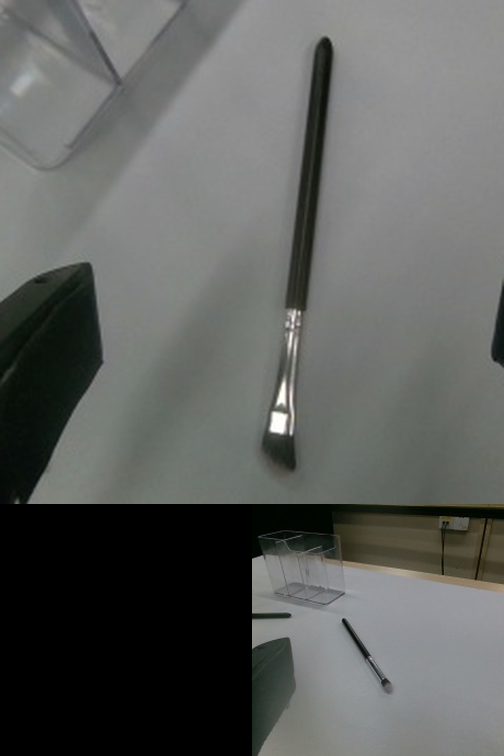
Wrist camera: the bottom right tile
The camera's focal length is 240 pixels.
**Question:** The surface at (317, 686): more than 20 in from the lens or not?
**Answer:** nope

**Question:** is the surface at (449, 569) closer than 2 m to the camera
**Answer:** yep

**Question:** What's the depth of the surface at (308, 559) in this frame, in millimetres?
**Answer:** About 363 mm from the camera.

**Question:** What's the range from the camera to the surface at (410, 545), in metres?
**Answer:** Looks like 1.547 m.

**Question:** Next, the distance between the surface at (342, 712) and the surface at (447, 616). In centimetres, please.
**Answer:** approx 21.3 cm

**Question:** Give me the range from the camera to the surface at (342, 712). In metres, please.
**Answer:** 0.211 m, roughly.

